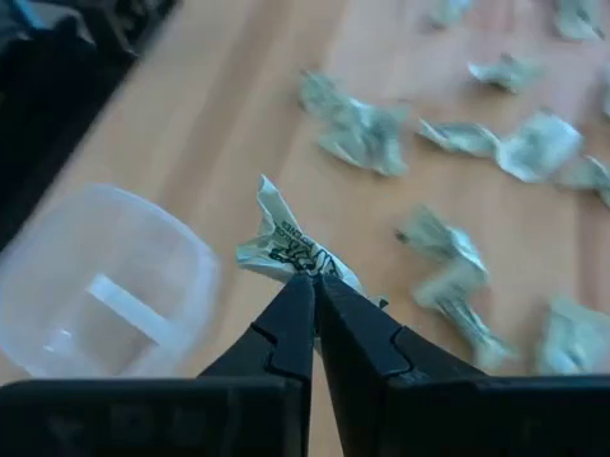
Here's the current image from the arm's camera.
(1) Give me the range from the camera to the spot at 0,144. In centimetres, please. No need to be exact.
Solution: 47 centimetres.
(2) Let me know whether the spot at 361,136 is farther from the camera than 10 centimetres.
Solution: Yes.
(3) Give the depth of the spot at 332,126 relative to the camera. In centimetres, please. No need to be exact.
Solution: 28 centimetres.
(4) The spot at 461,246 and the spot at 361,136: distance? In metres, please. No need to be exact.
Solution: 0.10 metres.
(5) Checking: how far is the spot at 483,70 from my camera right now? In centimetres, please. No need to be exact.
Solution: 29 centimetres.
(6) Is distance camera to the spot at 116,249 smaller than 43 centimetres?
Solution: Yes.
